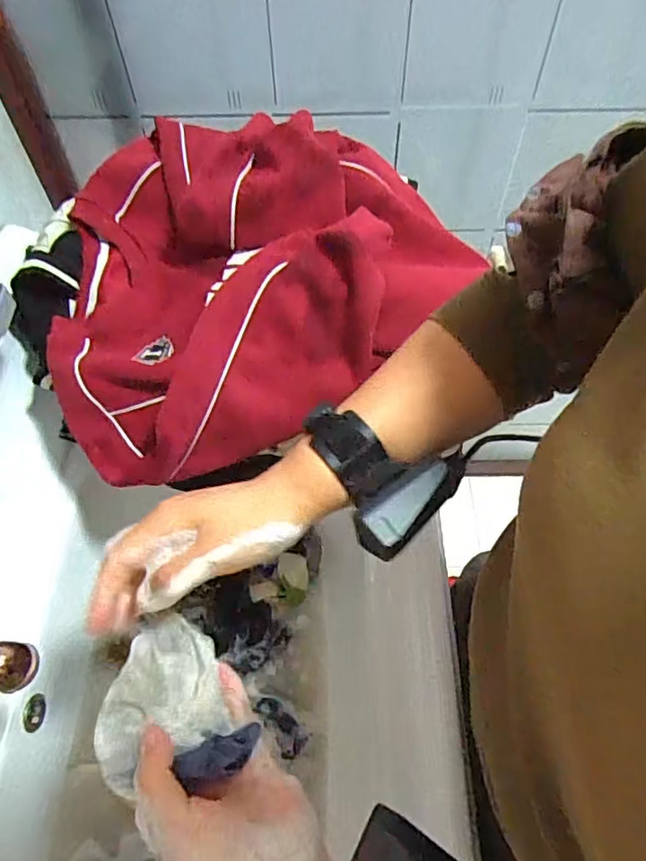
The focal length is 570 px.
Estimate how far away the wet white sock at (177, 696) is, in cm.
33.1
